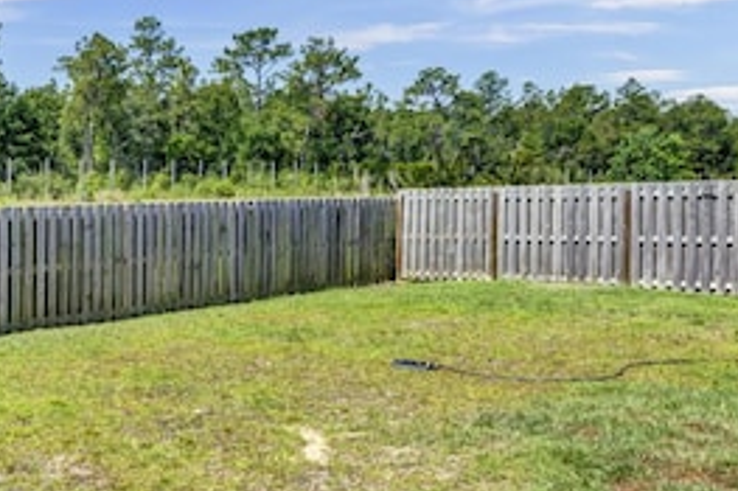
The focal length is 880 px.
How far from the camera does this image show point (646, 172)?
37.9 m

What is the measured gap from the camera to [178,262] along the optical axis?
10858mm

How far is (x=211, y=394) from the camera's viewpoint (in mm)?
5842

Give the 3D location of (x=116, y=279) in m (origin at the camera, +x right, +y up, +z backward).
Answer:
(-2.96, -0.40, -10.00)

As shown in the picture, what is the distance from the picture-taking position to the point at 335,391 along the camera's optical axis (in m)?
6.09

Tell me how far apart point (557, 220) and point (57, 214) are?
784 cm

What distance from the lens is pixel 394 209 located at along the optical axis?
49.5ft

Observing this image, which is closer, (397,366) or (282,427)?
(282,427)

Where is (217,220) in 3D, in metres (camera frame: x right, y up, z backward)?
(-2.02, 0.33, -11.44)

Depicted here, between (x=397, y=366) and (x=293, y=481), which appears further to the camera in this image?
(x=397, y=366)

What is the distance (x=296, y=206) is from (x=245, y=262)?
138cm

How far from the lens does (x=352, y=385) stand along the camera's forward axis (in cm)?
628

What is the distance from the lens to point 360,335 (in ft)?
28.2

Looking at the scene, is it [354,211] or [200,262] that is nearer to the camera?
[200,262]

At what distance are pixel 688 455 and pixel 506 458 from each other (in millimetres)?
892

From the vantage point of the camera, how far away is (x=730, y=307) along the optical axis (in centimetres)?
1116

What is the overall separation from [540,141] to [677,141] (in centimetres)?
541

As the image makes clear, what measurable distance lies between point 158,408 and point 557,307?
6436mm

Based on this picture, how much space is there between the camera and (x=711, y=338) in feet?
28.9

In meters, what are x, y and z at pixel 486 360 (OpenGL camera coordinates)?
(0.88, -0.90, -7.37)

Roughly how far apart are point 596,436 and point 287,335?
3950 mm

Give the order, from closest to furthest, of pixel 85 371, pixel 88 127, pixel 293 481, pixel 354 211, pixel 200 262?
pixel 293 481 → pixel 85 371 → pixel 200 262 → pixel 354 211 → pixel 88 127

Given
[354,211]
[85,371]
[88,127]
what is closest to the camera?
[85,371]
